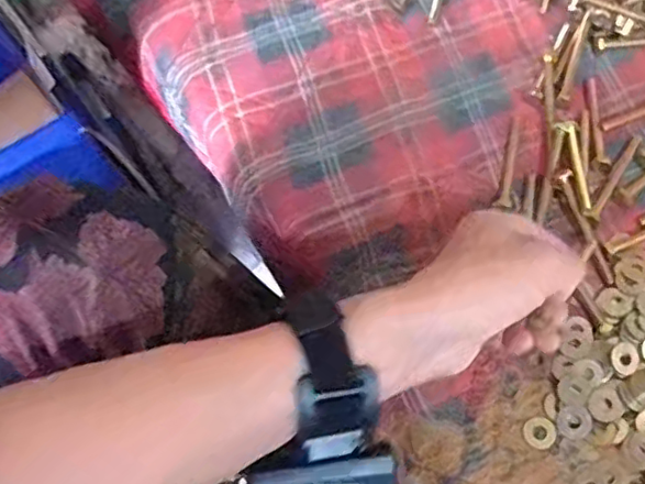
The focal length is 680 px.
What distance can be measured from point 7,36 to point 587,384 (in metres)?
0.446

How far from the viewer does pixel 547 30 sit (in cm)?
53.0

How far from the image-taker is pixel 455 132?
49.7 centimetres

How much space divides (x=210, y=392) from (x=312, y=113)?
280mm

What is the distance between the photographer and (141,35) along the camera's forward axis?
59.6 centimetres

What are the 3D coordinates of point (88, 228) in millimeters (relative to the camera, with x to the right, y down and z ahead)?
(-105, -5, 347)

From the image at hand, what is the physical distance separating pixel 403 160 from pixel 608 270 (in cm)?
16.3

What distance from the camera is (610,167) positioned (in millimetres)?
456

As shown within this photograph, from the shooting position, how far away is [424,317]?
30.6 centimetres

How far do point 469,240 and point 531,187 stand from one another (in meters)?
0.141

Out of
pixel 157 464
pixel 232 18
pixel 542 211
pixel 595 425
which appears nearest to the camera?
pixel 157 464

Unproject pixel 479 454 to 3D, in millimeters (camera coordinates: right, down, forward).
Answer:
(90, 122, 373)

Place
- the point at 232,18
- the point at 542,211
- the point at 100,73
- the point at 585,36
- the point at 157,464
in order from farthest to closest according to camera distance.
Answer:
the point at 100,73 > the point at 232,18 > the point at 585,36 > the point at 542,211 > the point at 157,464

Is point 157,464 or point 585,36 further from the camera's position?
point 585,36

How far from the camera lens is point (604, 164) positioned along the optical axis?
1.500ft

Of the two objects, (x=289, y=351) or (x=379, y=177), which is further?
(x=379, y=177)

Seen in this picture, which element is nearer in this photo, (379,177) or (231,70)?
(379,177)

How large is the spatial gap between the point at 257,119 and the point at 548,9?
24.7 centimetres

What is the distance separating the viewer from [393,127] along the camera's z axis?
508 mm

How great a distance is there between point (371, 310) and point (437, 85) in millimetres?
276

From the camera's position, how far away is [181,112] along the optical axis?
0.570 metres

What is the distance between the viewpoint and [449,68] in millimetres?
528

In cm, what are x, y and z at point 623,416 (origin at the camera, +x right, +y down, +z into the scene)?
(17.5, 10.1, 36.6)
